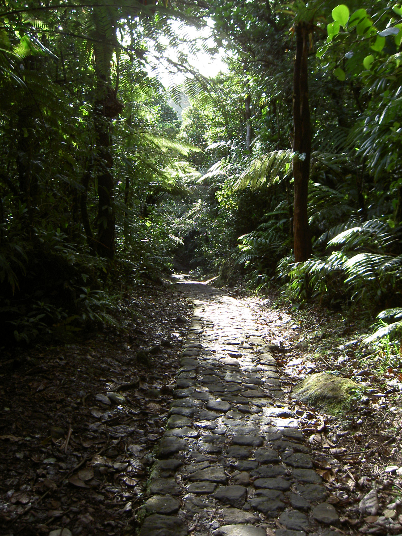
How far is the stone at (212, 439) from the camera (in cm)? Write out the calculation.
Endpoints: (201, 438), (225, 439)
Physical size ≈ 16.3 cm
Size in pixels = √((225 − 201)² + (439 − 438)²) = 24 px
Focal length ≈ 530 px
Distance from the camera = focal length × physical size / size in pixels = 530 × 16.3 / 24 = 360.0 cm
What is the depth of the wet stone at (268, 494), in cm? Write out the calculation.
Endpoints: (255, 492), (285, 497)
Physical size ≈ 16.9 cm
Size in pixels = √((285 − 255)² + (497 − 492)²) = 30 px
Distance from the camera = focal length × physical size / size in pixels = 530 × 16.9 / 30 = 298.6 cm
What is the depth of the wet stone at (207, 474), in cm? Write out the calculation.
Endpoints: (188, 475), (227, 479)
Physical size ≈ 22.5 cm
Size in pixels = √((227 − 188)² + (479 − 475)²) = 39 px
Distance from the camera = focal length × physical size / size in pixels = 530 × 22.5 / 39 = 305.8 cm
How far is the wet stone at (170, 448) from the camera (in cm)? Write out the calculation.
Endpoints: (157, 455), (186, 442)
Physical size ≈ 21.5 cm
Size in pixels = √((186 − 157)² + (455 − 442)²) = 32 px
Distance from the camera = focal length × physical size / size in pixels = 530 × 21.5 / 32 = 356.1 cm
